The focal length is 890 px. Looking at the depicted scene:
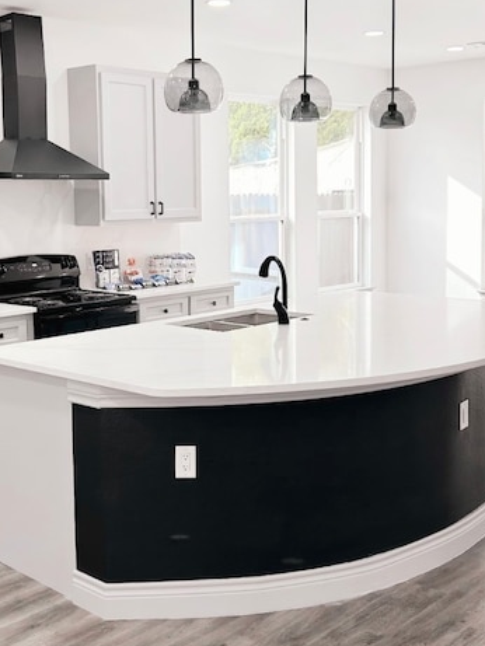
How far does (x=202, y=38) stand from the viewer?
673 centimetres

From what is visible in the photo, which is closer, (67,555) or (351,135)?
(67,555)

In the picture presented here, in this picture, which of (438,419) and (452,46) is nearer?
(438,419)

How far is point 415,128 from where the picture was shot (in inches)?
341

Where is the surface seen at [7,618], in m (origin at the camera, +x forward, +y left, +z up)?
(3.33, 0.87, -1.09)

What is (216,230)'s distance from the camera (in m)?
7.18

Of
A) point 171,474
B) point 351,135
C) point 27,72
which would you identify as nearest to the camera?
point 171,474

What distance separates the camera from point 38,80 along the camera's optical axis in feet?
18.0

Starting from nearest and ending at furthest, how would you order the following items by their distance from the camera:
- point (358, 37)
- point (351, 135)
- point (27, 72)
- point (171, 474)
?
point (171, 474), point (27, 72), point (358, 37), point (351, 135)

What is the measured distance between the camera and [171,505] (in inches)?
128

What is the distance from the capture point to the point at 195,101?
375 cm

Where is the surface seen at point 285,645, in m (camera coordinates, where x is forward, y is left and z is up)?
(3.15, -0.14, -1.10)

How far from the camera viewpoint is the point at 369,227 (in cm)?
882

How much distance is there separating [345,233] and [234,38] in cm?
260

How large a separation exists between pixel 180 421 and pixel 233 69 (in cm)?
465

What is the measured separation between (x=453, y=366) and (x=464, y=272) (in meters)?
5.59

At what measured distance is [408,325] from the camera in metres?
4.09

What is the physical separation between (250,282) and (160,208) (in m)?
1.71

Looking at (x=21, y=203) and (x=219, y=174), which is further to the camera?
(x=219, y=174)

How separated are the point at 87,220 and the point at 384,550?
10.4 ft

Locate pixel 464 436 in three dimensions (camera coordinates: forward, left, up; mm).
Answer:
(3872, -937, -476)

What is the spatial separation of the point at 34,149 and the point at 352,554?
3.21 m

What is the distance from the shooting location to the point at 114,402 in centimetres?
315
